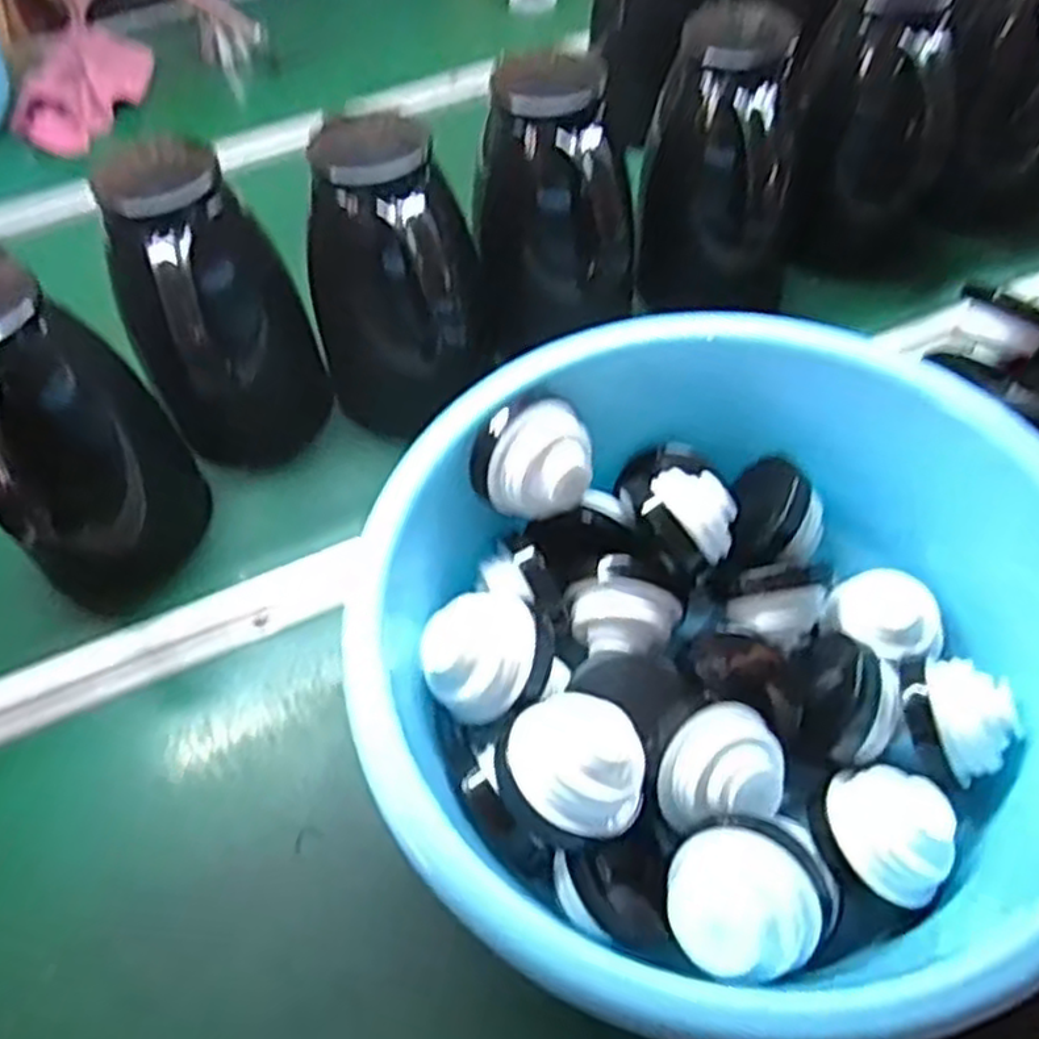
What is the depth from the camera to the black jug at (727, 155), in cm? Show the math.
Opposite edges: (725, 0), (711, 311)
Real size across the line of sight ~ 23.4 cm
Size in the image = sqrt((725 - 711)**2 + (311 - 0)**2) = 311 px
Focal length ~ 910 px
Depth = focal length * real size / size in the image = 910 * 23.4 / 311 = 68.5 cm
